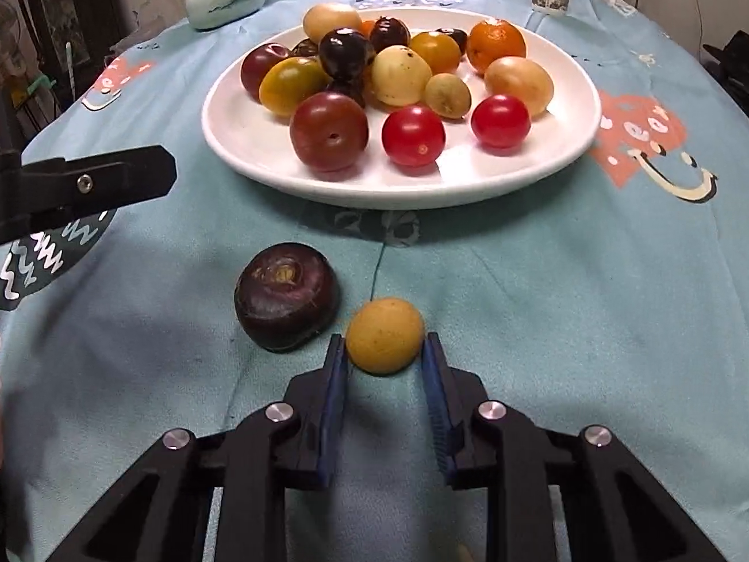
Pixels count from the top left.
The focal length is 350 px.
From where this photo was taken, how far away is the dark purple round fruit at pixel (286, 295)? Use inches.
Close to 4.9 in.
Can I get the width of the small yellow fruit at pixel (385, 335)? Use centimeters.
2.6 cm, roughly.
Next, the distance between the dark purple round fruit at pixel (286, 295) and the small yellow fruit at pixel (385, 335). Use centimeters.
Straight line: 3.9 cm.
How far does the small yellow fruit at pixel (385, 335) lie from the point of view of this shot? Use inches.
Estimated at 4.5 in.
